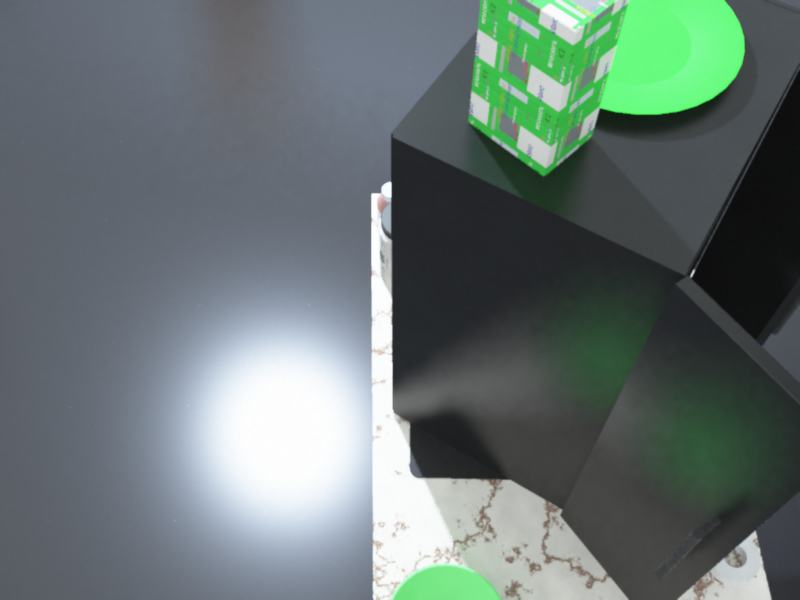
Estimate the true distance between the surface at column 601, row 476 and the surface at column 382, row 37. My estimate is 2139 mm.
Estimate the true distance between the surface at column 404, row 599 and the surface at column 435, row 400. My estimate is 258 mm.
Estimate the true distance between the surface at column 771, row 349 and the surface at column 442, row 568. My estimate is 1462 mm.
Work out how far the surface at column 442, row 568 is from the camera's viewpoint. That's 1150 mm.
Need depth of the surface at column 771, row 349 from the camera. It's about 2283 mm away.
